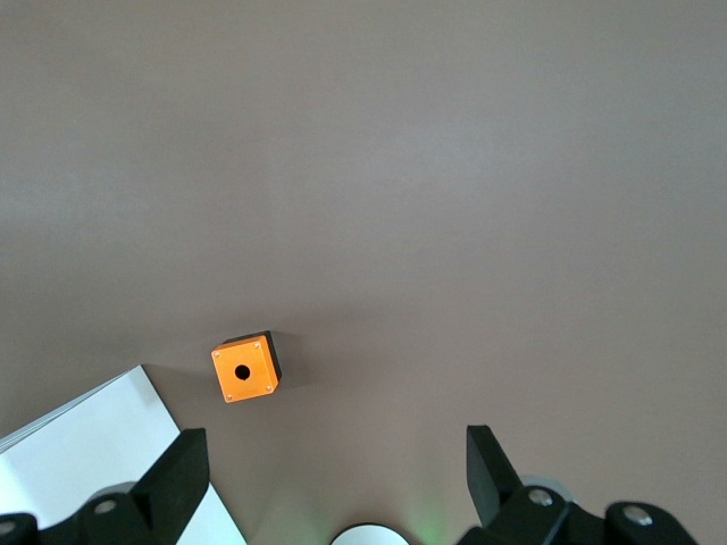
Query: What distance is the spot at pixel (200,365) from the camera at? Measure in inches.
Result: Maybe 27 in.
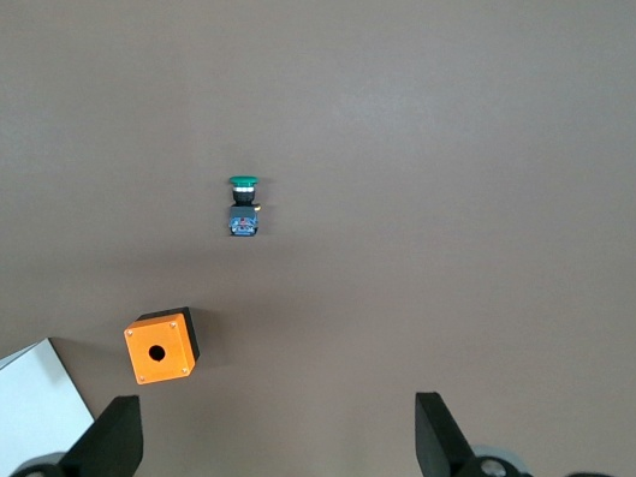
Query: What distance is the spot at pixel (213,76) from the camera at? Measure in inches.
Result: Maybe 24 in.
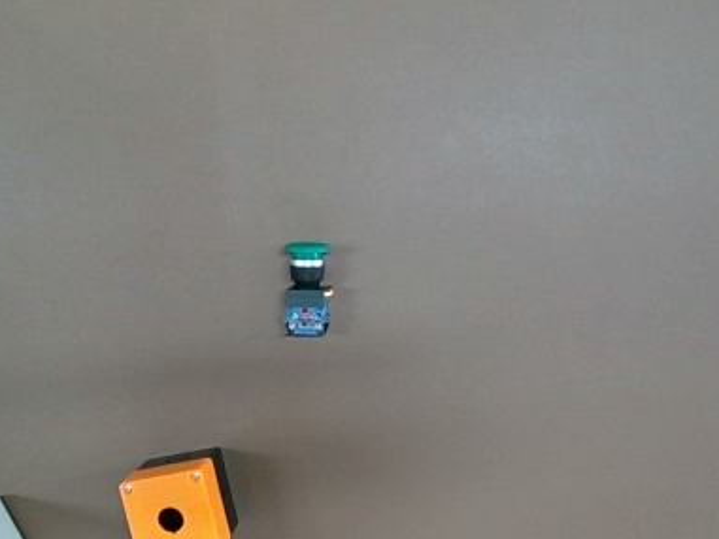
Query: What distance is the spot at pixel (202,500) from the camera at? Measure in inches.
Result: Maybe 24 in.
